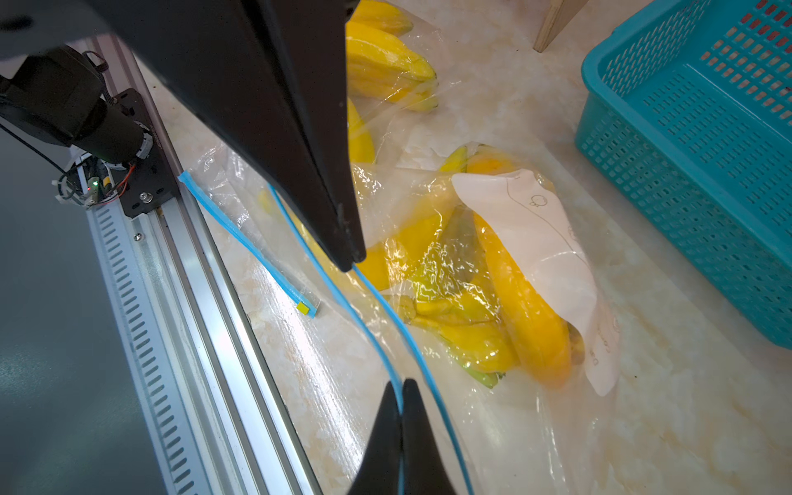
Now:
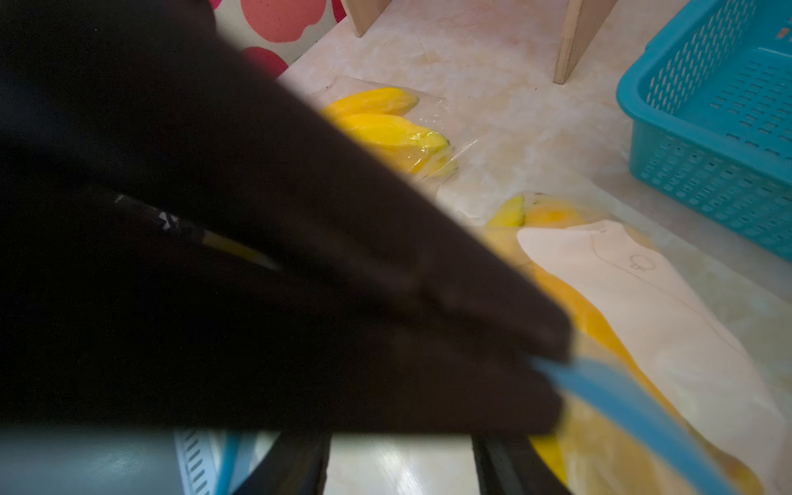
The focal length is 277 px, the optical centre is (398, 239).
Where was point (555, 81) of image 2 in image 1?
[534, 47]
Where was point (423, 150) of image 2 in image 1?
[410, 76]
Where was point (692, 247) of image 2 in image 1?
[602, 210]
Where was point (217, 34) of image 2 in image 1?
moved
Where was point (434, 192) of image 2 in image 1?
[410, 126]
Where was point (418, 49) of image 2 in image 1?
out of view
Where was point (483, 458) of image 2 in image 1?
moved
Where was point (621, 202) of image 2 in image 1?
[562, 166]
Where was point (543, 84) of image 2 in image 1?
[524, 47]
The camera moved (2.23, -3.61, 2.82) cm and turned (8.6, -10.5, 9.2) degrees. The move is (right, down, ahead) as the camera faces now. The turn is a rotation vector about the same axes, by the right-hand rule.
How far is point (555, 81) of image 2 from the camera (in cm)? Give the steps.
In image 1: (534, 47)
Lens distortion: small, but non-square pixels can throw off triangulation
Depth ≈ 36.9 cm
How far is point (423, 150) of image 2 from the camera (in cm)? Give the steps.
In image 1: (410, 76)
Lens distortion: small, but non-square pixels can throw off triangulation
Depth ≈ 29.3 cm
